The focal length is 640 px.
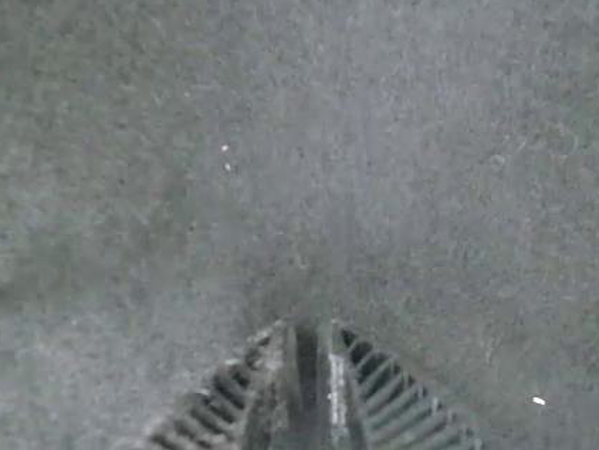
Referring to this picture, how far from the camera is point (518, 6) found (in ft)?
0.415

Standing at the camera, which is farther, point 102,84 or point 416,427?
point 102,84

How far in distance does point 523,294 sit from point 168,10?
8.8 cm

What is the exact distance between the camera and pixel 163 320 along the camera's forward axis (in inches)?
4.82

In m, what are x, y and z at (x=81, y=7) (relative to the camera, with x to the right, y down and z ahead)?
(-0.038, -0.038, 0.119)

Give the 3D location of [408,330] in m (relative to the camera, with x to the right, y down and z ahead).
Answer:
(0.022, 0.021, 0.127)

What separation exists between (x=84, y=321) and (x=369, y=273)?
0.054 metres

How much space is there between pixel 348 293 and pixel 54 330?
0.179ft

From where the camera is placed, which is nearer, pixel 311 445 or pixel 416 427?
pixel 416 427

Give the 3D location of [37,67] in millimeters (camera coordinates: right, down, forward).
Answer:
(-46, -28, 119)

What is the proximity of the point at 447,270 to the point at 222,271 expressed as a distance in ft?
0.147

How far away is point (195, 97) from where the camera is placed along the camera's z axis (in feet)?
0.399

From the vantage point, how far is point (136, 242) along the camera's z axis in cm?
12.1

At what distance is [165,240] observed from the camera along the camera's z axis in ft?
0.400

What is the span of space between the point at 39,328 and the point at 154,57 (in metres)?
0.053

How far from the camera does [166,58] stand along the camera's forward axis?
121 millimetres

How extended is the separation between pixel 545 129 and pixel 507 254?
2.6cm

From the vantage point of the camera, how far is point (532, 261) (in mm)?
129

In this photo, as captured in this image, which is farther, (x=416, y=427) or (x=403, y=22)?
(x=403, y=22)

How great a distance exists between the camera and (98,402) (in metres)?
0.122

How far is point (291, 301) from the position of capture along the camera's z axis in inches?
4.90
